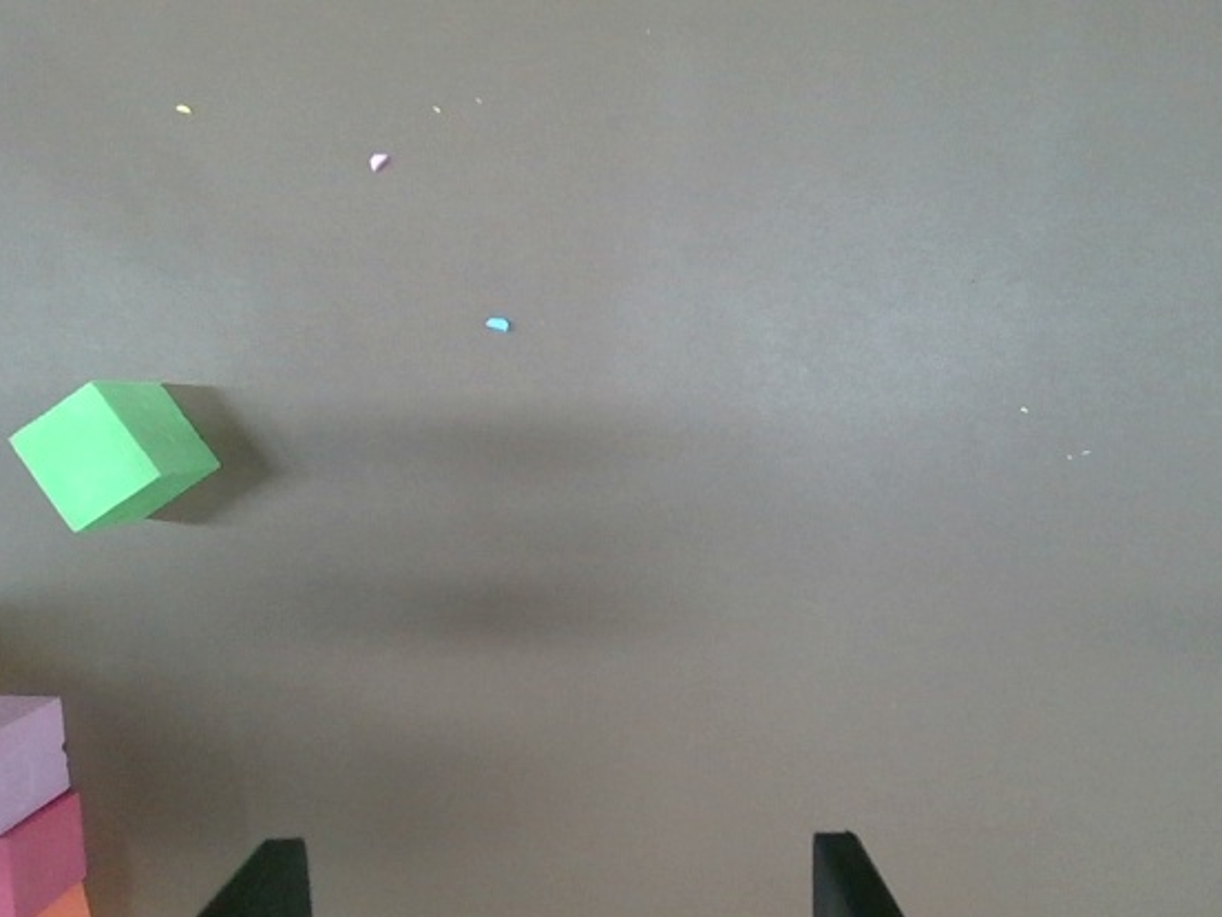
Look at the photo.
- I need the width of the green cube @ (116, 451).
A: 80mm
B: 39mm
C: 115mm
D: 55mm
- A: 80mm
